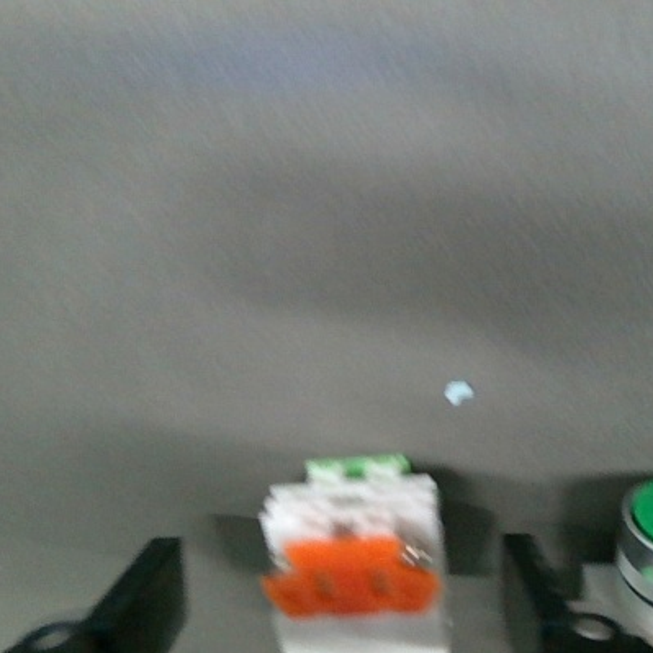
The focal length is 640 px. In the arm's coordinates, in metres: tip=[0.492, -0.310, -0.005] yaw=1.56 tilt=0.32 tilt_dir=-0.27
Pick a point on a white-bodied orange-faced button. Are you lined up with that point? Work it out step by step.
White-bodied orange-faced button: pixel (352, 576)
Going straight down, the gripper lands at: (344, 585)
Offset right in the picture ≈ 0.007 m
Offset up in the picture ≈ 0.027 m
Picture right, in the arm's axes = (cos(yaw), sin(yaw)) = (cos(1.56), sin(1.56)) = (0.011, 1.000)
Picture up, in the arm's axes = (-sin(yaw), cos(yaw)) = (-1.000, 0.011)
Move = offset right × picture right + offset up × picture up = 0.007 × (0.011, 1.000) + 0.027 × (-1.000, 0.011) = (-0.027, 0.007) m
New position = tip + move = (0.492, -0.310) + (-0.027, 0.007) = (0.465, -0.303) m
Distance to move = √((-0.027)² + 0.007²) = 0.028 m
Lined up (within 0.02 m)? 0.028 ≥ 0.02, so no
